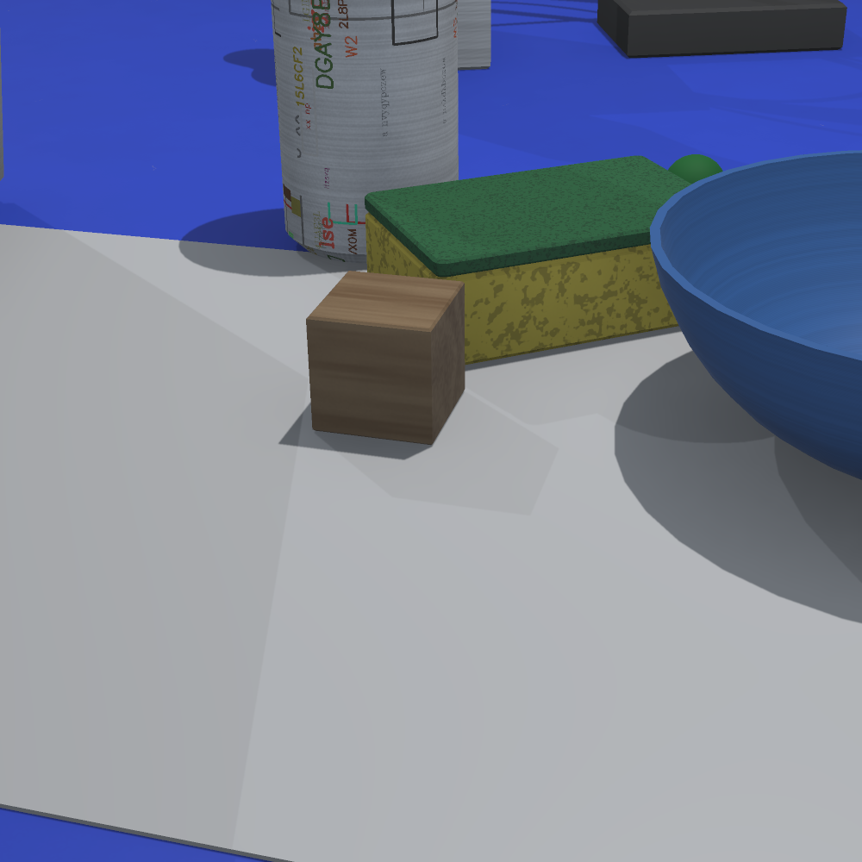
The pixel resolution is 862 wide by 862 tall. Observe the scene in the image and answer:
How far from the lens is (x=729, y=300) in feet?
1.541

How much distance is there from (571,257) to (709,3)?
17.16 inches

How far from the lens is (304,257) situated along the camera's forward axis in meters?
0.581

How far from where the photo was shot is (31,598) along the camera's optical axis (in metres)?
0.374

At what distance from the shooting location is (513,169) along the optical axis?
2.227ft

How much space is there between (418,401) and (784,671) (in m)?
0.143

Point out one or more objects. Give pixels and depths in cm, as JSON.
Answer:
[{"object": "cube", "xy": [387, 356], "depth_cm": 43.2}]

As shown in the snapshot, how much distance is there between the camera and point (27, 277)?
0.567m

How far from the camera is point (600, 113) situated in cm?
75.8

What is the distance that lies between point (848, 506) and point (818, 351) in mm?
68

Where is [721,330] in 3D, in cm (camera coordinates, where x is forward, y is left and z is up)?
(38.3, -7.6, 2.6)

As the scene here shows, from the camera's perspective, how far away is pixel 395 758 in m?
0.318

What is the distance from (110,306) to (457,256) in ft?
0.470

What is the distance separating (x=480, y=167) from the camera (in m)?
0.682

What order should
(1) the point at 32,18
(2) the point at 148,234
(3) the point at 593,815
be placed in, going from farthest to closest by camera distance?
(1) the point at 32,18 → (2) the point at 148,234 → (3) the point at 593,815

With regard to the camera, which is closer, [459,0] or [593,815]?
[593,815]

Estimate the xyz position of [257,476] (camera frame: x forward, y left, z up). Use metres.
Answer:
(0.428, 0.051, -0.013)

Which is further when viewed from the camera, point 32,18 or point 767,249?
point 32,18
